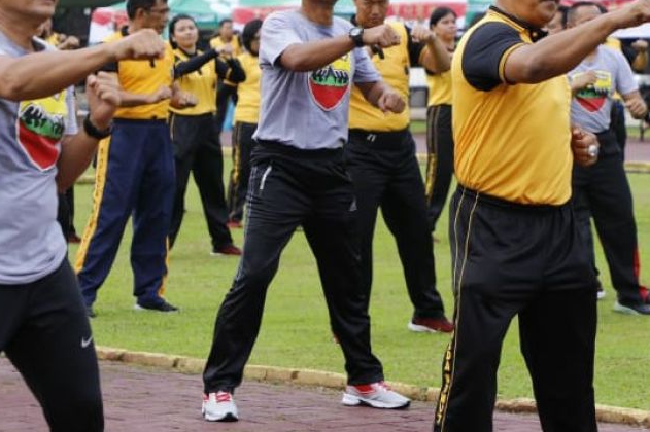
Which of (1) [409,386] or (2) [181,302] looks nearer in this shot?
(1) [409,386]

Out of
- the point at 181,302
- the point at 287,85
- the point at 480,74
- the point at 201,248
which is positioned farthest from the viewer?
the point at 201,248

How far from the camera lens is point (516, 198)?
6.52 m

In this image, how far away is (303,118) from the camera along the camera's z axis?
9051 millimetres

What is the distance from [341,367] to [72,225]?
831 centimetres

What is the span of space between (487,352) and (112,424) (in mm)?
2851

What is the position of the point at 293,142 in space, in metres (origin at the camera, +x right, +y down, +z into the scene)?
(-0.15, -0.34, 9.03)

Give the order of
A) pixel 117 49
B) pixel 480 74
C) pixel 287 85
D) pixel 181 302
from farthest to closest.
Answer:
pixel 181 302, pixel 287 85, pixel 480 74, pixel 117 49

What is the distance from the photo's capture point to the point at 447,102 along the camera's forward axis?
15959mm

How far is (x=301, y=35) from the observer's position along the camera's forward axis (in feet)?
29.5

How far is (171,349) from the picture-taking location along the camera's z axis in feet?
37.2

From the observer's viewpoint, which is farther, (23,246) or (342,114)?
(342,114)

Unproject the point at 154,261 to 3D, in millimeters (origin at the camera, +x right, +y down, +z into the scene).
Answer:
(-1155, 309, 13153)

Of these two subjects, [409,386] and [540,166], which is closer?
[540,166]

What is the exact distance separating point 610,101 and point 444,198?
289 centimetres

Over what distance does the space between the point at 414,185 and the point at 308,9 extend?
259cm

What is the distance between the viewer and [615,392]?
9416mm

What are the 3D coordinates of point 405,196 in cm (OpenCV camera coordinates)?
(47, -11, 1137)

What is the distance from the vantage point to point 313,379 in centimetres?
995

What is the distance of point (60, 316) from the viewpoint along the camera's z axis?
5.74 meters

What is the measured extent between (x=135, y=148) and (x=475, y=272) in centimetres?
674

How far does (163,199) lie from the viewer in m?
13.2

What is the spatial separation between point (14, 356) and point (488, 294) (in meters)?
1.64
